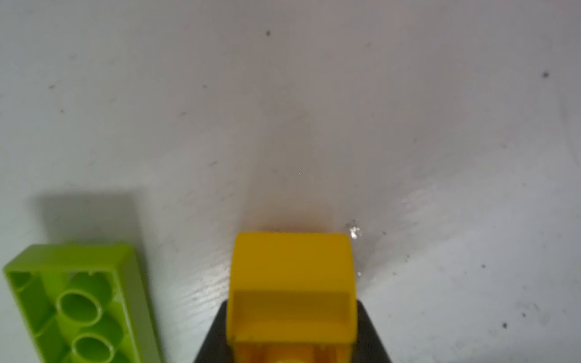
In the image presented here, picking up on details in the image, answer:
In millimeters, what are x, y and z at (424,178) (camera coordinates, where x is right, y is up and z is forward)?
(39, 1, 88)

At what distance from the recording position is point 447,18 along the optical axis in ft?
0.23

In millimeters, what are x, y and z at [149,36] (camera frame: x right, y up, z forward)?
(-35, 34, 70)

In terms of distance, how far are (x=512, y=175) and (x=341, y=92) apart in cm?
5.5

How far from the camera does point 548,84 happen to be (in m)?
0.08

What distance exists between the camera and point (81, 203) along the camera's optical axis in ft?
0.30

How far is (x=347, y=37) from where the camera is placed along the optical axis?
71 mm

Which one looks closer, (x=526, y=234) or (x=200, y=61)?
(x=200, y=61)

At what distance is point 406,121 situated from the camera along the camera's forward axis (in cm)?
8.0

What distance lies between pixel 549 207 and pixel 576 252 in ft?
0.06

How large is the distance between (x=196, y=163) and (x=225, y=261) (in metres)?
0.03

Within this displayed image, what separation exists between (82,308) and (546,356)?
0.525ft

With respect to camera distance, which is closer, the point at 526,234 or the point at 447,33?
the point at 447,33

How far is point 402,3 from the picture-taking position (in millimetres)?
68

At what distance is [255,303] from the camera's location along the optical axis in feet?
0.25

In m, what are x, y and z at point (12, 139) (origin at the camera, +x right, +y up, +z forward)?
(-0.078, 0.011, 0.082)

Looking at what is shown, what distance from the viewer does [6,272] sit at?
0.275ft

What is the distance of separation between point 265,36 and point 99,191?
6.5cm

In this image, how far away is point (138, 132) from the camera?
8.1 cm

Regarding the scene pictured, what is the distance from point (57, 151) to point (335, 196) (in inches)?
3.18

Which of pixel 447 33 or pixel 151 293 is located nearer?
pixel 447 33
